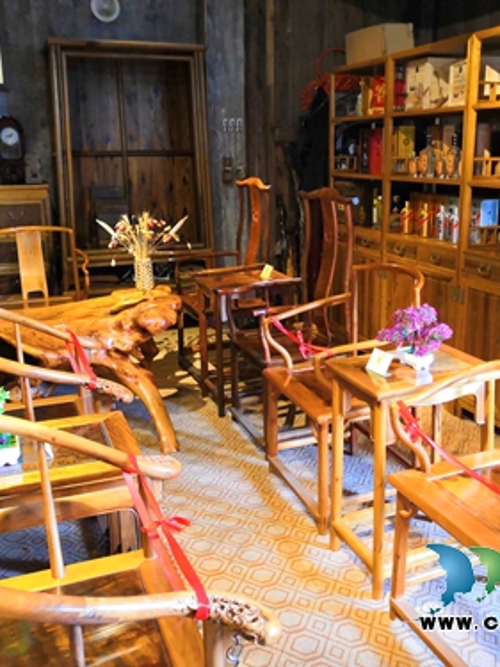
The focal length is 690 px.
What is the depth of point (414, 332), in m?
2.380
